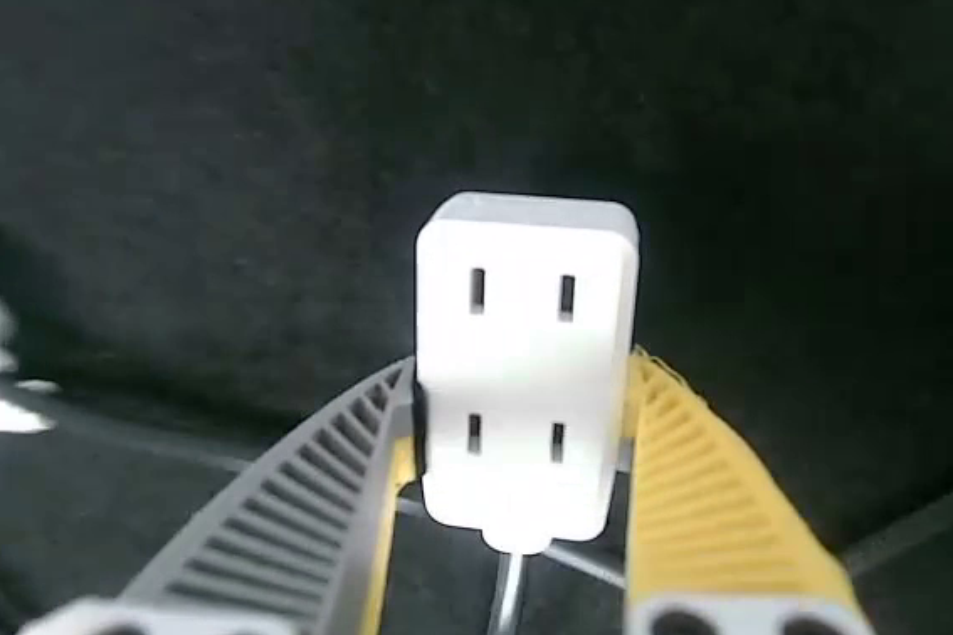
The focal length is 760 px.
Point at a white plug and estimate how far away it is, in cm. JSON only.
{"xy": [526, 279], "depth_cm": 10.6}
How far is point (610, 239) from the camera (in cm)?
10.2
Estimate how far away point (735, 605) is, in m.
0.07
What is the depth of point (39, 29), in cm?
14.6
